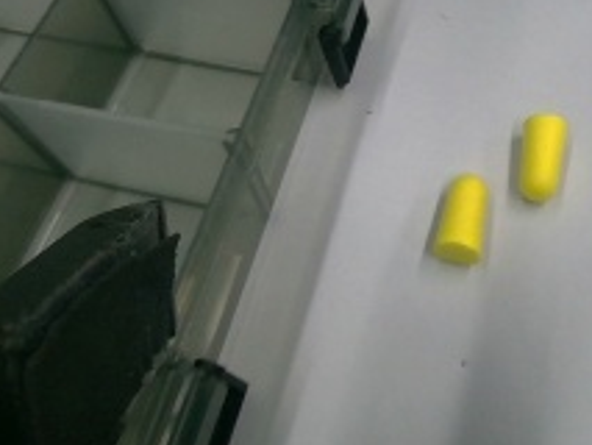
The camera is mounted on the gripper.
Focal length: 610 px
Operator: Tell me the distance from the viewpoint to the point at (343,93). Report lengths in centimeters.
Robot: Roughly 19.1 centimeters.
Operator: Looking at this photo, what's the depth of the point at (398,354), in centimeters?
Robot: Roughly 15.5 centimeters.
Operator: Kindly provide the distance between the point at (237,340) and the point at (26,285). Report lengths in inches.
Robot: Roughly 4.0 inches.
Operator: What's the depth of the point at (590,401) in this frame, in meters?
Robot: Roughly 0.142 meters.
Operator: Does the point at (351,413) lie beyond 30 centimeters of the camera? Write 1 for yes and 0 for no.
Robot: 0
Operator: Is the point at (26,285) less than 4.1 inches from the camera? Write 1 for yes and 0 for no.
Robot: 1
